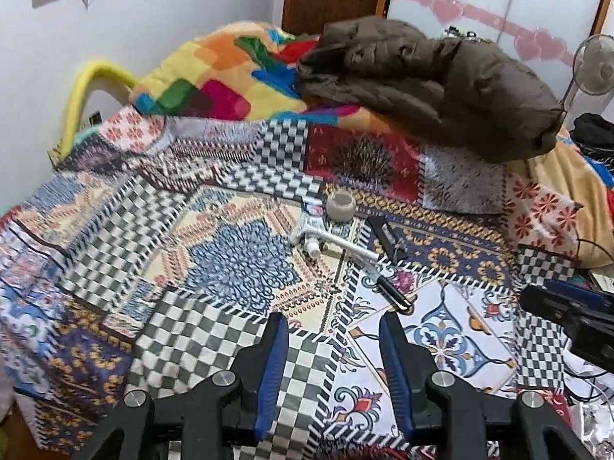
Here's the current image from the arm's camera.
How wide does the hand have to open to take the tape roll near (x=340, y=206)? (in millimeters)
About 37 millimeters.
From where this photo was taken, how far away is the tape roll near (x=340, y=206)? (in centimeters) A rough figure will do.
About 37 centimeters.
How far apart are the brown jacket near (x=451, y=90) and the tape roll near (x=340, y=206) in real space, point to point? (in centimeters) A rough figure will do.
About 26 centimeters.
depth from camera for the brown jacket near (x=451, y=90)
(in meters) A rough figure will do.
About 0.41 meters.
